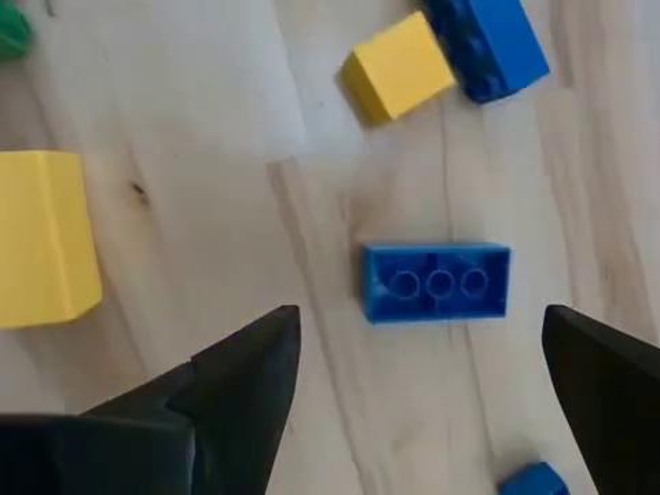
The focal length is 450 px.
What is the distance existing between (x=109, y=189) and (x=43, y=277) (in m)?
0.044

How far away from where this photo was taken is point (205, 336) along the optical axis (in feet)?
0.666

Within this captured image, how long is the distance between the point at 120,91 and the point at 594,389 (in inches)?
7.48

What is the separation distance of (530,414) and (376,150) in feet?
0.529

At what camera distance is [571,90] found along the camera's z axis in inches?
7.97

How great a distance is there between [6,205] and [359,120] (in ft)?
0.431

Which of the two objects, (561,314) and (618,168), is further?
(618,168)

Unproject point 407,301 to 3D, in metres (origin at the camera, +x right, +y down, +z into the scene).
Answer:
(0.034, 0.024, 0.192)

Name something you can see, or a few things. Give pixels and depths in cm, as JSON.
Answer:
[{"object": "blue block", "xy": [437, 281], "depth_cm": 19.2}]

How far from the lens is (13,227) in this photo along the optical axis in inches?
6.26

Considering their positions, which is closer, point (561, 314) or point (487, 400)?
point (561, 314)

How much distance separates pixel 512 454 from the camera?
0.231 metres

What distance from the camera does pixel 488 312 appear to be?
0.633 feet

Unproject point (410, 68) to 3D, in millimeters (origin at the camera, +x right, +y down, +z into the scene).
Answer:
(30, -67, 166)

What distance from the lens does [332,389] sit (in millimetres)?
214

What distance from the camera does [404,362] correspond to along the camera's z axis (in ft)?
0.707

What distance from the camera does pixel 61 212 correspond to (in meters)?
0.164

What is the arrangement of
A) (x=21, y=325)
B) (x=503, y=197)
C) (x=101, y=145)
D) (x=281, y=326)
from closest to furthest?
(x=281, y=326) < (x=21, y=325) < (x=101, y=145) < (x=503, y=197)
